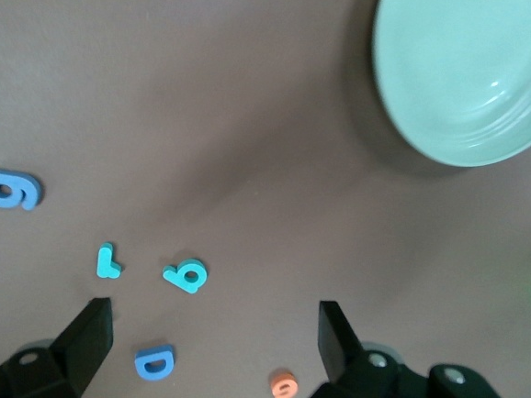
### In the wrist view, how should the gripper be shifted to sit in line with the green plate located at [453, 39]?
To point right at the green plate, I need to shift 174 millimeters right and 153 millimeters up.

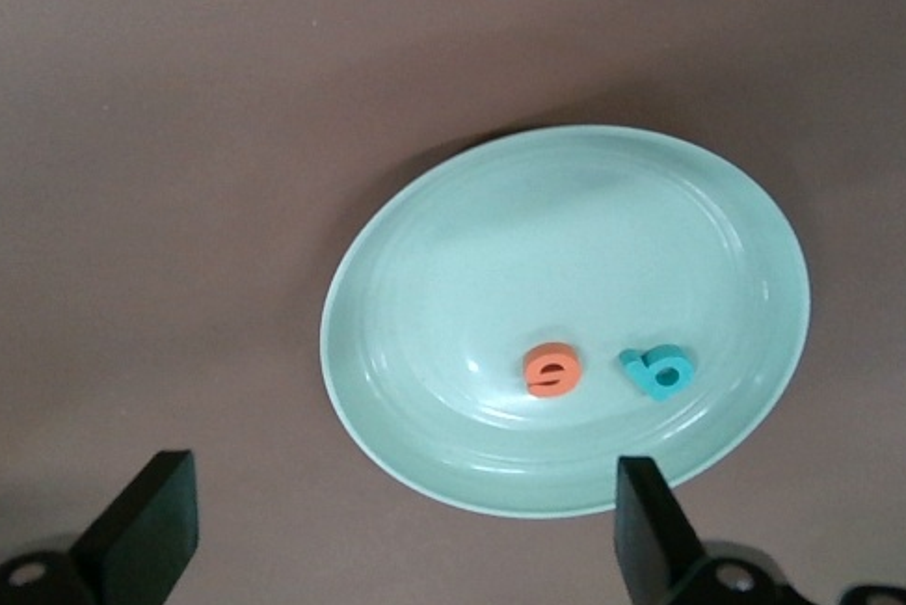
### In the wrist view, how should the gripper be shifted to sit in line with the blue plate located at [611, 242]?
To point right at the blue plate, I need to shift 74 millimeters right and 31 millimeters up.

